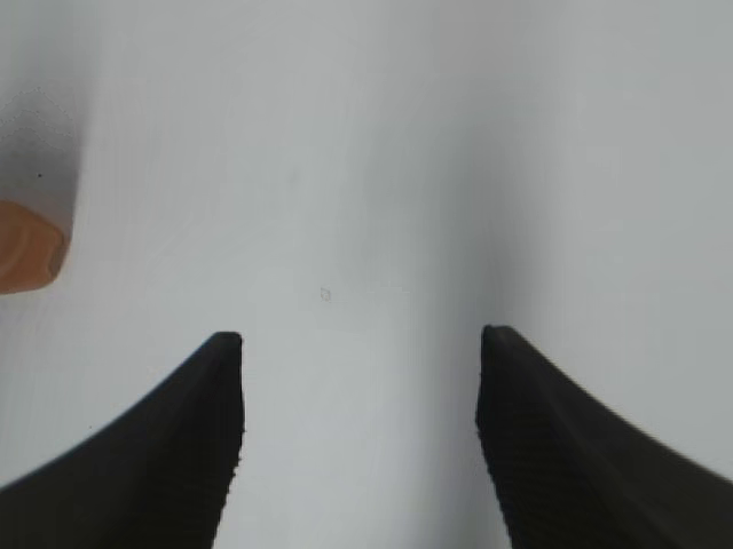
Operator: What's the approach-axis offset to the orange bottle from the fingertips? Tell me briefly.
Robot: Still 20.6 centimetres.
Operator: How far across, left or right, is the orange bottle from the jaws? Tell me briefly.
Robot: Approximately 18.9 centimetres left.
